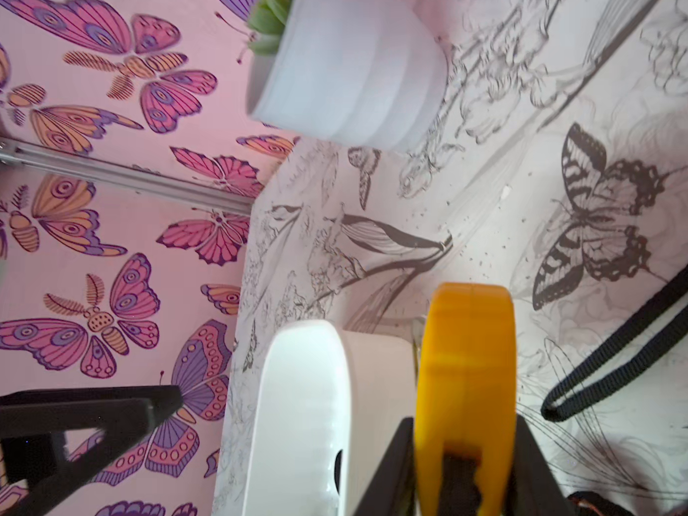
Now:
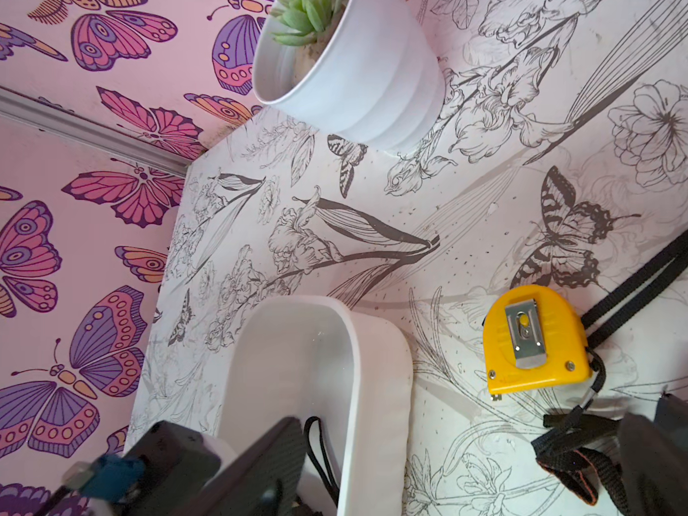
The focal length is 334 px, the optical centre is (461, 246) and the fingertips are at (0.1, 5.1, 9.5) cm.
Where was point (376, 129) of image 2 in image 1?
[369, 126]
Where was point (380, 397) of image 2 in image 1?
[381, 422]
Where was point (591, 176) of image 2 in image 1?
[625, 123]
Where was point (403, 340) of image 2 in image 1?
[413, 360]
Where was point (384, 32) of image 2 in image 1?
[351, 13]
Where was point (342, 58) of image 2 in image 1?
[305, 50]
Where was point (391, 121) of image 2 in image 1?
[383, 115]
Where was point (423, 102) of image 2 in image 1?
[419, 87]
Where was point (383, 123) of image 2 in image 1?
[375, 118]
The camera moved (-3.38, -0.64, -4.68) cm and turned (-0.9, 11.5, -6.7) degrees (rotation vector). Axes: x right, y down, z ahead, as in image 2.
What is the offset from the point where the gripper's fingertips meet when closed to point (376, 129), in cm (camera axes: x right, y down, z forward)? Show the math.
Match in image 1: (369, 126)
Lens distortion: small
With the camera's turn undone = (369, 126) rotated by (0.9, -11.5, 6.7) degrees = (308, 96)
Parallax in x = 308 - 376 = -68 px
Pixels from centre = 308 - 461 = -153 px
Depth = (focal length * move right - pixels from centre * move ahead) / parallax = (334 * (-3.38) - (-153) * (-4.68)) / (-68) = (-1128.92 - 716.04) / (-68) = -1844.96 / (-68) = 27.1 cm
Right of the camera ~ -6.9 cm
Down from the camera ~ -8.9 cm
Offset = (right, down, depth) - fingertips = (-6.9, -8.9, 27.1) - (0.1, 5.1, 9.5) = (-7.0, -14.0, 17.6) cm
Would closing now pinch that exact spot? no
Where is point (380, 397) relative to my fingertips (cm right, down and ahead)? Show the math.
Match in image 1: (381, 422)
Lens distortion: small
With the camera's turn undone = (381, 422) rotated by (0.9, -11.5, 6.7) degrees = (285, 414)
Parallax in x = 285 - 380 = -95 px
Pixels from centre = 285 - 461 = -176 px
Depth = (focal length * move right - pixels from centre * move ahead) / parallax = (334 * (-3.38) - (-176) * (-4.68)) / (-95) = (-1128.92 - 823.68) / (-95) = -1952.6 / (-95) = 20.6 cm
Right of the camera ~ -4.9 cm
Down from the camera ~ 8.7 cm
Offset = (right, down, depth) - fingertips = (-4.9, 8.7, 20.6) - (0.1, 5.1, 9.5) = (-5.0, 3.6, 11.1) cm
Would closing now pinch that exact spot? no
